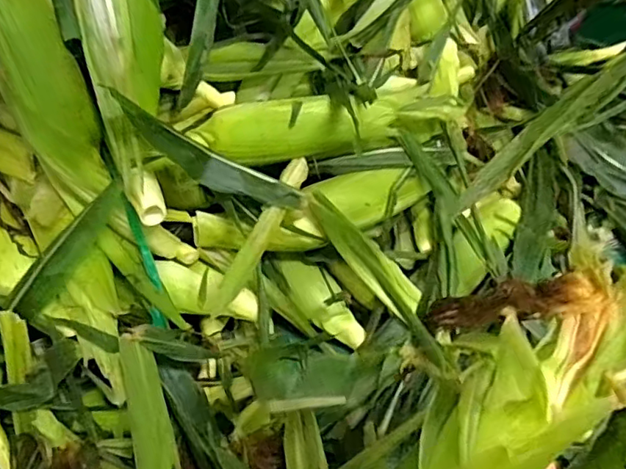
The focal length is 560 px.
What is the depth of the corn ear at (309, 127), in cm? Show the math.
Endpoints: (191, 138), (461, 111)
Actual size ≈ 27.0 cm
Apparent size = sqrt((461 - 191)^2 + (138 - 111)^2) = 271 px
Distance from the camera = focal length * actual size / apparent size = 560 * 27.0 / 271 = 55.8 cm
